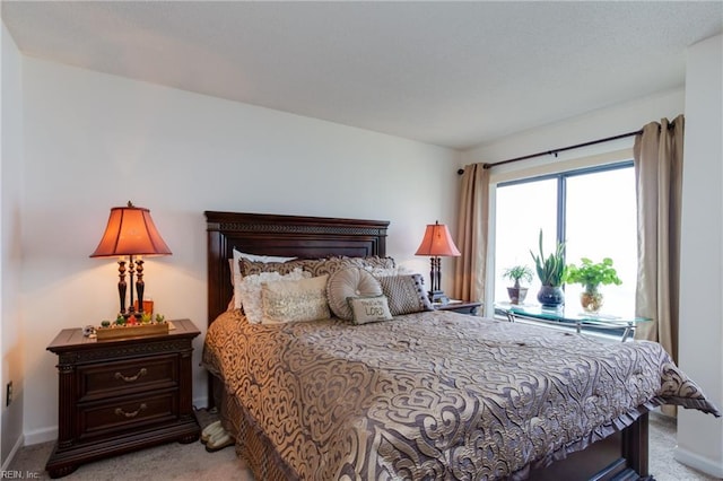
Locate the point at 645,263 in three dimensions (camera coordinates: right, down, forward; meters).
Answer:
(2.14, 0.17, 2.76)

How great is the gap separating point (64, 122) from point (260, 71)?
133 cm

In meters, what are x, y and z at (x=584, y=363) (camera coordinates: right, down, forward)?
(0.96, 0.53, 1.58)

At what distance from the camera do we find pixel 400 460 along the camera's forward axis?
3.30ft

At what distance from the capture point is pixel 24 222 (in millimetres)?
2303

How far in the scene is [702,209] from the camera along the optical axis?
214 centimetres

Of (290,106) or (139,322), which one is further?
(290,106)

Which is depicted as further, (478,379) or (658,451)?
(658,451)

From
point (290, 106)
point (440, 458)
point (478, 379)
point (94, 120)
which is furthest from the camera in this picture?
point (290, 106)

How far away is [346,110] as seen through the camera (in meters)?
3.19

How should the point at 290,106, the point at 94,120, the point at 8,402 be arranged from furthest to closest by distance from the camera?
the point at 290,106 → the point at 94,120 → the point at 8,402

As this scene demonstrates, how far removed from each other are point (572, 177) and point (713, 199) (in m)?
1.53

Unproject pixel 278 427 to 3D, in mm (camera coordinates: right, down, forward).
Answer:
(-341, 769, 1506)

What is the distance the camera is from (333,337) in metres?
1.96

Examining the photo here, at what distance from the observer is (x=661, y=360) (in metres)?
1.92

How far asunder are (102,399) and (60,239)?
3.53 ft

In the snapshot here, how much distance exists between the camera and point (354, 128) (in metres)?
3.63

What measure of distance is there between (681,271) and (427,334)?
1.61 metres

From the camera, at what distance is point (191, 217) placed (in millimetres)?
2814

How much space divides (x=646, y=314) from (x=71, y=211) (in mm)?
4144

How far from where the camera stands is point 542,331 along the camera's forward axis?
2205mm

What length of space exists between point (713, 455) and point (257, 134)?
3.70 m

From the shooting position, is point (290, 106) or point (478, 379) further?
point (290, 106)
